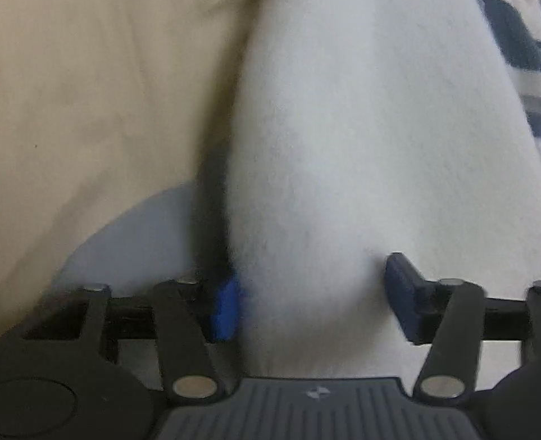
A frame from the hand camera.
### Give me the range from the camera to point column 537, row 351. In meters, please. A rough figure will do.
0.06 m

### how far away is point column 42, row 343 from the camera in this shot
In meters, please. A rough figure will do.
0.07 m

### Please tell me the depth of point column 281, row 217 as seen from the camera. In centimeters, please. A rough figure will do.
14 cm

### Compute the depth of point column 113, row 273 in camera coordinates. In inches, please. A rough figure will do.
5 in

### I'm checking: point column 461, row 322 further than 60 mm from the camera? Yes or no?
Yes

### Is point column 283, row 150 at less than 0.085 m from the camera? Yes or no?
No

